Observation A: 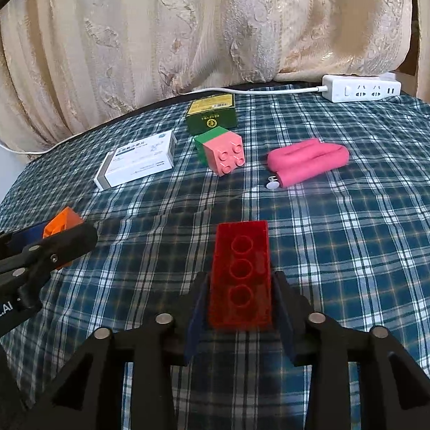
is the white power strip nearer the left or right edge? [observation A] right
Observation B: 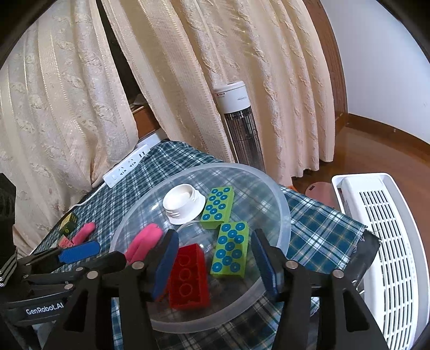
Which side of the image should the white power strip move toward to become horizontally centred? right
